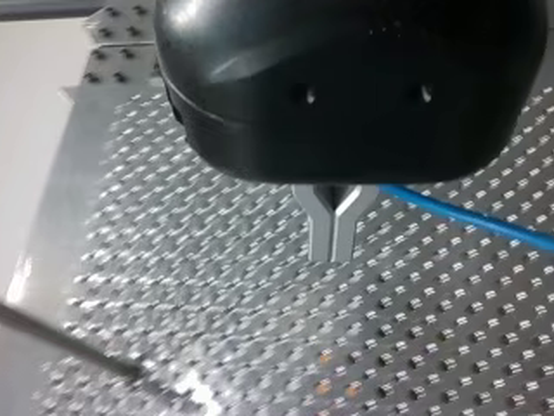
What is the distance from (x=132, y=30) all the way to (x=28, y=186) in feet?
0.612

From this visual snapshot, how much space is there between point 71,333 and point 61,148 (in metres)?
0.179

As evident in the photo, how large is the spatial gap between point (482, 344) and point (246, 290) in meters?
0.168

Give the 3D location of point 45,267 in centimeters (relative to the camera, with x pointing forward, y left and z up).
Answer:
(42.9, 18.6, -4.8)

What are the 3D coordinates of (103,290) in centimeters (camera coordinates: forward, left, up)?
(41.0, 13.4, -6.4)

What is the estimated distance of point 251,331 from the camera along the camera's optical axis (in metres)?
0.374

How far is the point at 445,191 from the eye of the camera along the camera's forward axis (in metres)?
0.401

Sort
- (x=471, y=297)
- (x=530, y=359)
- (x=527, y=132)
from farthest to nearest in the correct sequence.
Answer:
(x=527, y=132), (x=471, y=297), (x=530, y=359)

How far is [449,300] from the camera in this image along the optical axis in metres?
0.360

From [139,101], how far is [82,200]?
0.358 ft

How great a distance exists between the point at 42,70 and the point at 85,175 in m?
0.210

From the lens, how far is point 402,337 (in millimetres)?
354

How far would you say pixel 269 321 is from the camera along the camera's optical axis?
37.5 cm

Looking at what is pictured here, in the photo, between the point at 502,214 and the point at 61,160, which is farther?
the point at 61,160

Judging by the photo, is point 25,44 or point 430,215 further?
point 25,44

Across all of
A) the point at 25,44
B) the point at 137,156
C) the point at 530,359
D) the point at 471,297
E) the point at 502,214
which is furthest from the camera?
the point at 25,44

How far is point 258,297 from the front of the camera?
1.266 ft

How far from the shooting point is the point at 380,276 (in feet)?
1.238

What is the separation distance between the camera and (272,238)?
0.407 m

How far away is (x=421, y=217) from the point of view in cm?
39.4

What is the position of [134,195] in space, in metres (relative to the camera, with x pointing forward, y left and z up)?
(0.449, 0.121, 0.011)

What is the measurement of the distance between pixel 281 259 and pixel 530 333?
0.586 feet

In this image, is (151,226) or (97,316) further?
(151,226)
